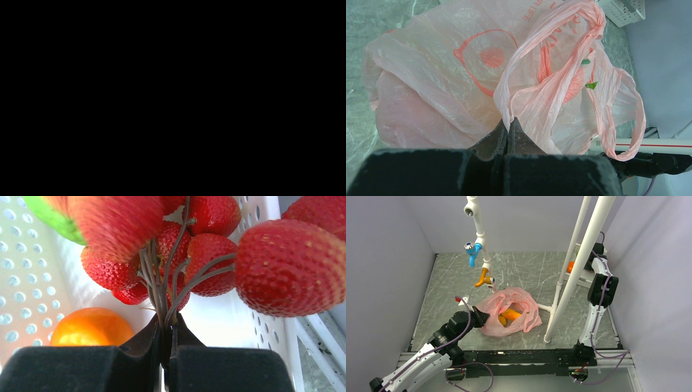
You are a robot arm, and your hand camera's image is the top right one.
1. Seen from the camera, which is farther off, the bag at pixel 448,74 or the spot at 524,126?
The bag at pixel 448,74
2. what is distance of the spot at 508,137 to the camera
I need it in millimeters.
97 mm
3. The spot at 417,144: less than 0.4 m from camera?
Yes
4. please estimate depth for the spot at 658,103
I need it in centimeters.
66.2 cm
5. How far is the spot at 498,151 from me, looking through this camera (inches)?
3.0 in
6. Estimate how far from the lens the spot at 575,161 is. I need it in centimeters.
3.3 cm
